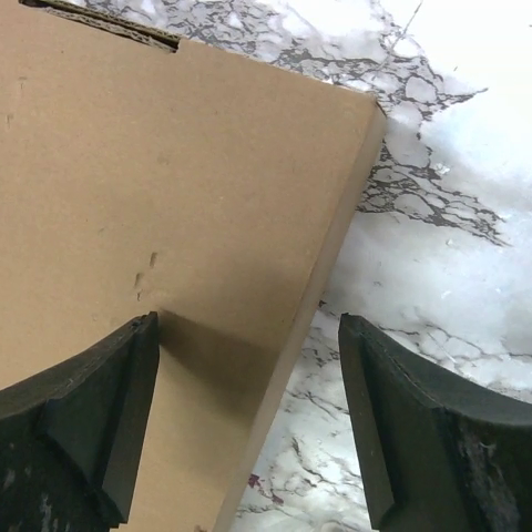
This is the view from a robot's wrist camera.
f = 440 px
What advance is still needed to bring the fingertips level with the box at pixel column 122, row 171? around 3.5 centimeters
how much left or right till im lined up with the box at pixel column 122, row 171 left 4.2 centimeters
